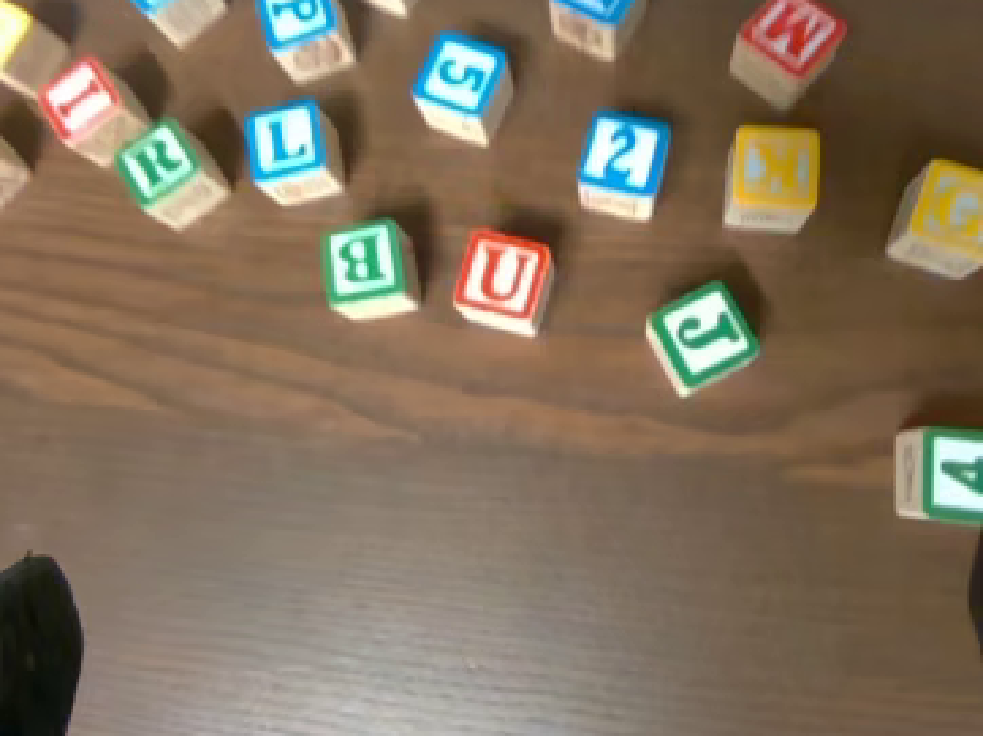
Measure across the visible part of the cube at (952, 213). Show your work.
Physical size ≈ 4.0 cm
Opposite edges: (933, 273), (967, 170)
Size in pixels = √((967 − 933)² + (273 − 170)²) = 108 px
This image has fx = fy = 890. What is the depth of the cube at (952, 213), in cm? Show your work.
Distance from the camera = focal length × physical size ÷ size in pixels = 890 × 4.0 ÷ 108 = 33.0 cm
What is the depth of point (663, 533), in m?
0.330
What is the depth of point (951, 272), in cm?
33.1
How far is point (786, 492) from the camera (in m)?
0.328
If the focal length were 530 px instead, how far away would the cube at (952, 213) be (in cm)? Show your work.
Distance from the camera = focal length × physical size ÷ size in pixels = 530 × 4.0 ÷ 108 = 19.6 cm
